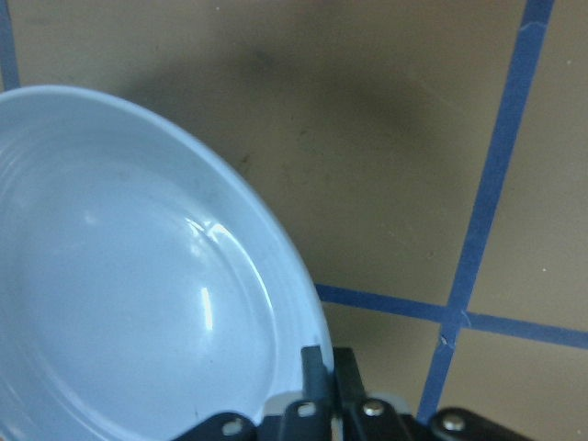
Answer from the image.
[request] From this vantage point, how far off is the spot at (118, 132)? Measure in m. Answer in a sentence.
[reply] From the viewpoint of this photo, the spot at (118, 132) is 0.169 m away.
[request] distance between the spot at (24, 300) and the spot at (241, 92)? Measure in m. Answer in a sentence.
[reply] The distance from the spot at (24, 300) to the spot at (241, 92) is 0.148 m.
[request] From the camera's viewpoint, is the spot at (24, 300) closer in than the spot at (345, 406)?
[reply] nope
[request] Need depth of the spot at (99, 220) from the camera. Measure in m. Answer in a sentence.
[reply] The z-distance from the camera to the spot at (99, 220) is 0.197 m.
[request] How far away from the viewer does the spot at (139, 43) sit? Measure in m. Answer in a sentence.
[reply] The photo places the spot at (139, 43) at a depth of 0.196 m.
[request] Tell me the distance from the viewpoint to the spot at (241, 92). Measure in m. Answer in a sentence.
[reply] From the viewpoint of this photo, the spot at (241, 92) is 0.196 m away.
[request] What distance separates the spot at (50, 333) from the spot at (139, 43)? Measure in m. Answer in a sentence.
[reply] Taking depth into account, the spot at (50, 333) and the spot at (139, 43) are 0.149 m apart.
